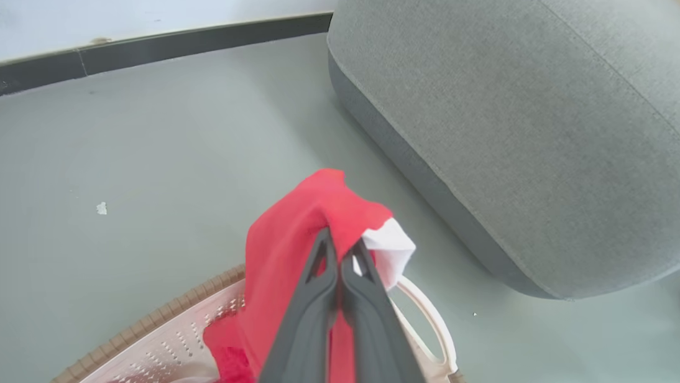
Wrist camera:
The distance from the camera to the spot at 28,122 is 15 inches.
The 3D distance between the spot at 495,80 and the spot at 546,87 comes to 2 inches.
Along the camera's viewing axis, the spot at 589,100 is 11 inches out.
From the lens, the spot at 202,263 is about 15 inches away.
